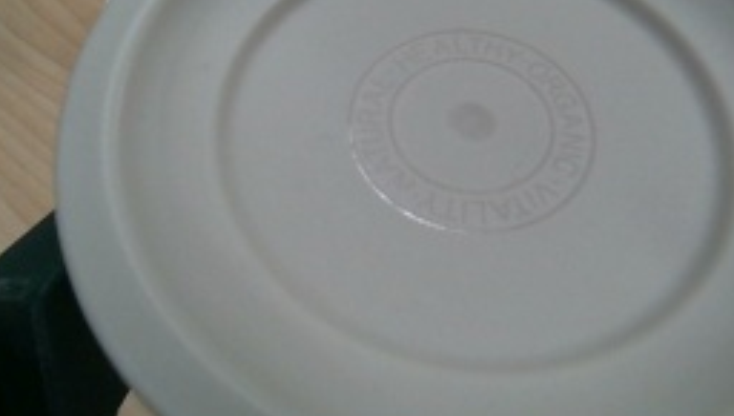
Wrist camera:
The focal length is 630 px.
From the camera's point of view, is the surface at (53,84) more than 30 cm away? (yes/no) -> no
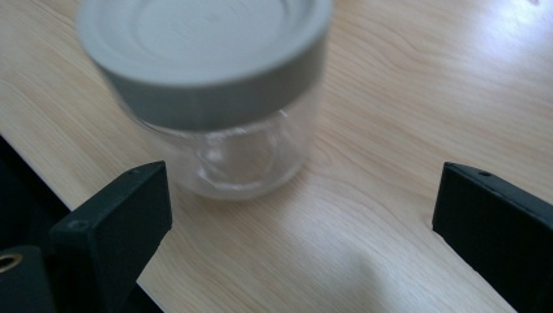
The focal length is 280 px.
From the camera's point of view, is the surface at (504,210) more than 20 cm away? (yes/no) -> no
